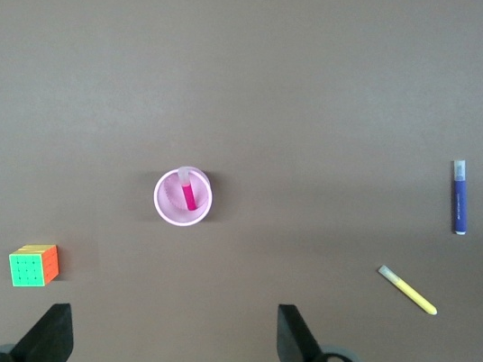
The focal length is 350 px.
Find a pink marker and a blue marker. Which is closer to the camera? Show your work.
Pink marker: at (183, 172), depth: about 53.3 cm
Blue marker: at (460, 200), depth: about 60.0 cm
Comparison: 53.3 < 60.0
Closer: pink marker
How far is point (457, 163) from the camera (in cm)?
59.7
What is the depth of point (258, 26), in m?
0.588
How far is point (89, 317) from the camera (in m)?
0.688
